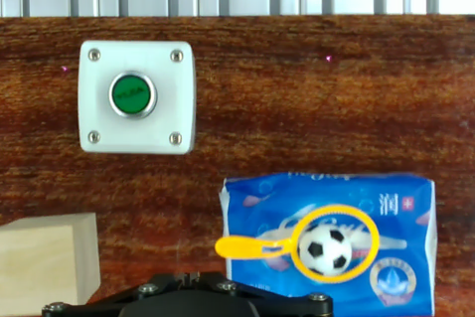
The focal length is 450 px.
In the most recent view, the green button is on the left.
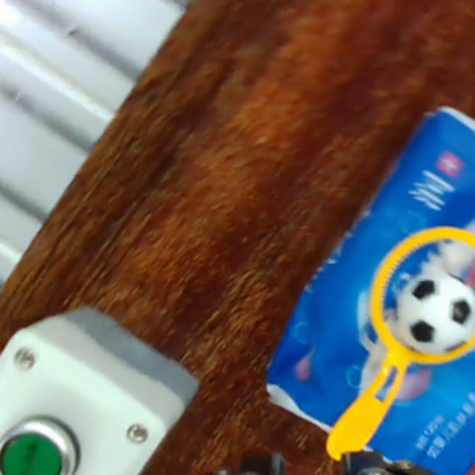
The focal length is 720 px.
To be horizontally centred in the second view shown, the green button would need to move right.
